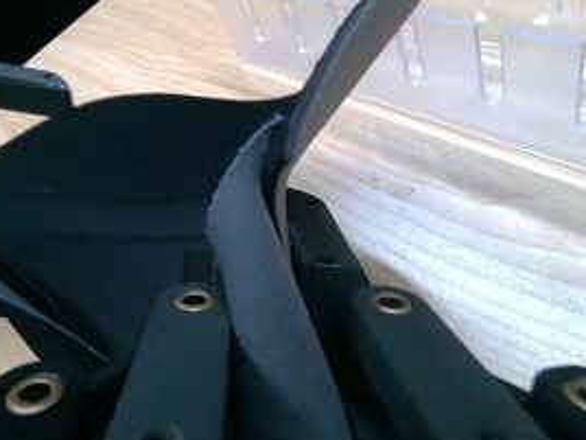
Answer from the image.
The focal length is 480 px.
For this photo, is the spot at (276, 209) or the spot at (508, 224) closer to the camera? The spot at (276, 209).
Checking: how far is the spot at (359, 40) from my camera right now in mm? About 105 mm.
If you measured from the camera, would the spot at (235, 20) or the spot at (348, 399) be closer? The spot at (348, 399).
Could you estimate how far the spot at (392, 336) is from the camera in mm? About 70 mm.
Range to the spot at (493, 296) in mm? About 207 mm.
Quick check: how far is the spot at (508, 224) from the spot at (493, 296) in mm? About 36 mm.
